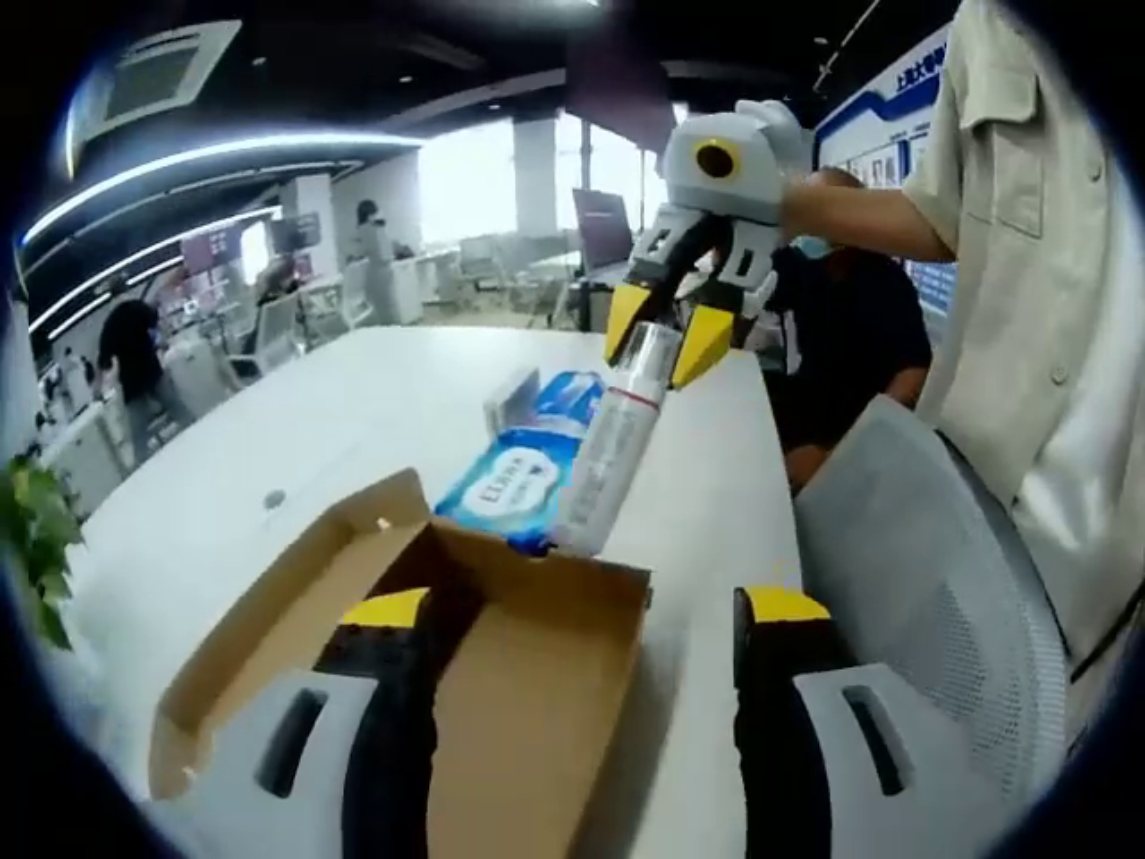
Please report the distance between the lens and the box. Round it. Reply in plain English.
Close to 0.22 meters.
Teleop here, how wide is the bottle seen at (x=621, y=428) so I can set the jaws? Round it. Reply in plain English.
0.03 meters or so.
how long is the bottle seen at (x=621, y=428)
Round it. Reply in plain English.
Estimated 0.12 meters.
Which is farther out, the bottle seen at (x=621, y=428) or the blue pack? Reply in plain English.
My answer is the blue pack.
